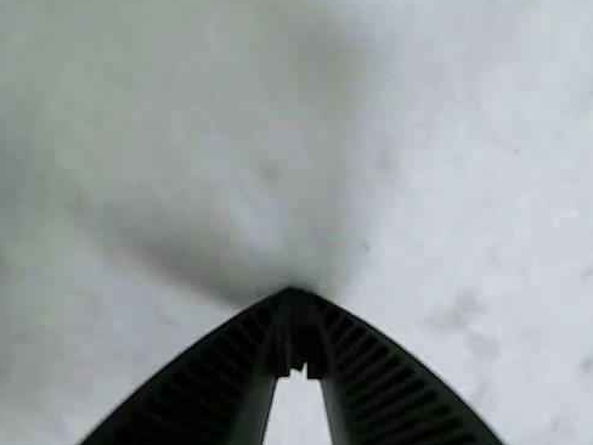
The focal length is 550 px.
The white desk at <485, 180> appears at a camera distance of 129 millimetres.
The spot at <379, 9> appears at a camera distance of 111 millimetres.
The spot at <167, 13> appears at a camera distance of 113 millimetres.
The spot at <351, 417> appears at a camera distance of 91 millimetres.
The spot at <506, 431> appears at a camera distance of 169 millimetres.
The spot at <50, 255> appears at a camera distance of 144 millimetres.
The spot at <222, 354> sits 109 millimetres from the camera.
The image puts the spot at <72, 437> at a depth of 176 millimetres.
